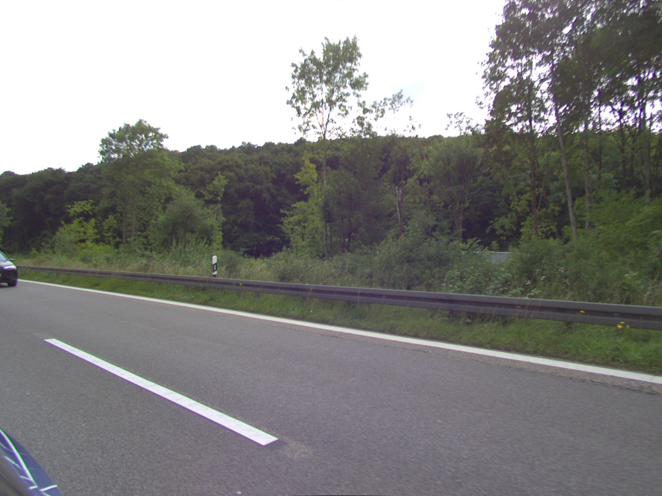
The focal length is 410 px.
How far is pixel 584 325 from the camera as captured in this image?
6378 millimetres

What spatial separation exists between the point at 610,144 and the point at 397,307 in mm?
17856

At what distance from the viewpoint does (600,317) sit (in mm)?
5688

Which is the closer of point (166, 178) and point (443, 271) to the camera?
point (443, 271)

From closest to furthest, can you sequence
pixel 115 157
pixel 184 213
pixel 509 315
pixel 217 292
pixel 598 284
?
1. pixel 509 315
2. pixel 598 284
3. pixel 217 292
4. pixel 184 213
5. pixel 115 157

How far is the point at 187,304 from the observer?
1233 cm

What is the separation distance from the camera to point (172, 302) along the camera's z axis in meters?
12.9

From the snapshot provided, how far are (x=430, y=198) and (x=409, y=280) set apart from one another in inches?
682

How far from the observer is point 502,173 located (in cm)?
3984

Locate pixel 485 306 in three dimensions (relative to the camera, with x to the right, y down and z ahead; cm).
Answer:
(259, 95, 686)

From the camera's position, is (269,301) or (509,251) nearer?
(509,251)

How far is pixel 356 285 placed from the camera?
391 inches

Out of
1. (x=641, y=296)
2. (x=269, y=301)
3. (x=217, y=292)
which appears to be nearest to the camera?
(x=641, y=296)

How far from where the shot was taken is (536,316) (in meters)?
6.28

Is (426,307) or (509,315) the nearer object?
(509,315)

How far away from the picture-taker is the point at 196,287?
519 inches

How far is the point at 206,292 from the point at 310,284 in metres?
4.39

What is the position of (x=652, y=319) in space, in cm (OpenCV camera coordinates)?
(424, 91, 533)

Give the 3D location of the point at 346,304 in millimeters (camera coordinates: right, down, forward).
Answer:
(345, 1260, 9372)

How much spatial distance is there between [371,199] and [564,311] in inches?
893

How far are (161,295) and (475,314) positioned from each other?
1065cm

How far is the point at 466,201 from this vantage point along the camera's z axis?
26485 millimetres

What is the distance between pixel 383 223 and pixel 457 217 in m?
4.75
